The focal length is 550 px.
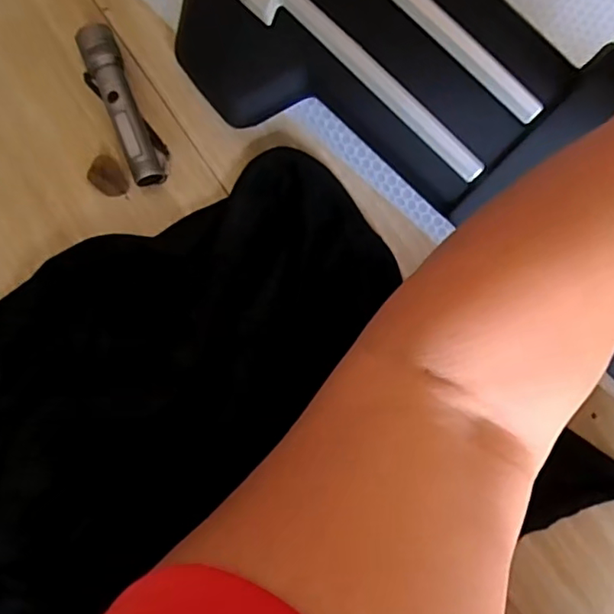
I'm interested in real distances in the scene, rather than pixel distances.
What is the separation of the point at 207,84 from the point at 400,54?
19.8cm

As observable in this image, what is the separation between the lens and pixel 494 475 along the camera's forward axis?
184 mm

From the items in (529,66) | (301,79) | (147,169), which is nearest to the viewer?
(529,66)

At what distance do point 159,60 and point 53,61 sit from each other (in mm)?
110

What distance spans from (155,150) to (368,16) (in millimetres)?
248

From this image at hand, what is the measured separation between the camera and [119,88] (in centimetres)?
54.9

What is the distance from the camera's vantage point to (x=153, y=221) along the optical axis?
55.8 cm

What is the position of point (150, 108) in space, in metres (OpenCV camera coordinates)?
(-0.165, -0.209, 0.580)

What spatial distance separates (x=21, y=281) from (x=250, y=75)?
29.7cm

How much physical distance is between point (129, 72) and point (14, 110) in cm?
12.7

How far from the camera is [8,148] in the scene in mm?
577

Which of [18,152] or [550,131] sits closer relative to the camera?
[550,131]

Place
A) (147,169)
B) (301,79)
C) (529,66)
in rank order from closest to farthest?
(529,66) < (301,79) < (147,169)

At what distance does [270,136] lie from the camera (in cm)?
58.6

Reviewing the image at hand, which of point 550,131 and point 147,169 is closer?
point 550,131

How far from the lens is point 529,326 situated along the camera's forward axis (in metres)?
0.21

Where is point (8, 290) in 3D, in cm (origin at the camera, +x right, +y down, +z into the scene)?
(-29.3, -1.6, 54.3)

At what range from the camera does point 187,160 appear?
0.57m

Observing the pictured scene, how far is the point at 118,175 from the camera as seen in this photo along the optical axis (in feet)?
1.86

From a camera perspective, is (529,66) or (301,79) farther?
(301,79)

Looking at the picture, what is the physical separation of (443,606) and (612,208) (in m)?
0.18

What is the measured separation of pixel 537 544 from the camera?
553 millimetres

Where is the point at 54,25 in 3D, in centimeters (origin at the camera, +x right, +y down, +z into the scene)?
(-26.7, -29.8, 58.5)
